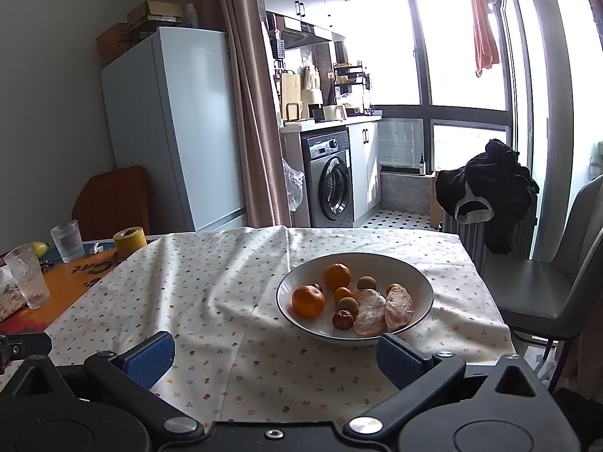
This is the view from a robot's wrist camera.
**Question:** Slicing the image top to bottom at a point between the small orange at pixel (x=308, y=301) and the yellow tape roll at pixel (x=129, y=240), would the small orange at pixel (x=308, y=301) be in the right or left half? Answer in JSON.
**Answer:** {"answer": "right"}

**Question:** Printed on a clear overhead transparency and flipped over, which side of the yellow tape roll at pixel (x=129, y=240) would the small orange at pixel (x=308, y=301) show up on, right or left? Answer in JSON.
**Answer:** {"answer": "left"}

